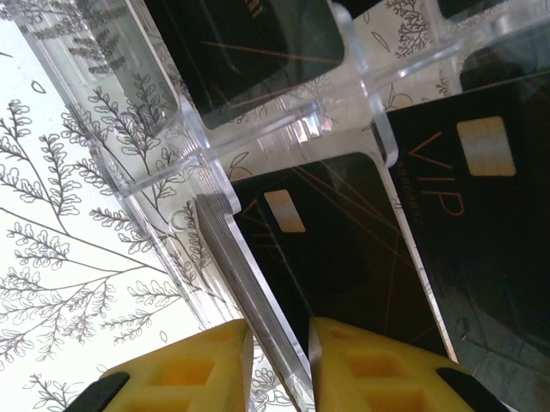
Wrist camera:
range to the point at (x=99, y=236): 113 millimetres
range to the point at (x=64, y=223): 110 millimetres
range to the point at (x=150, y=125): 111 millimetres
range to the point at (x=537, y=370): 67 millimetres
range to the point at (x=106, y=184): 111 millimetres
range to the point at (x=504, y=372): 74 millimetres
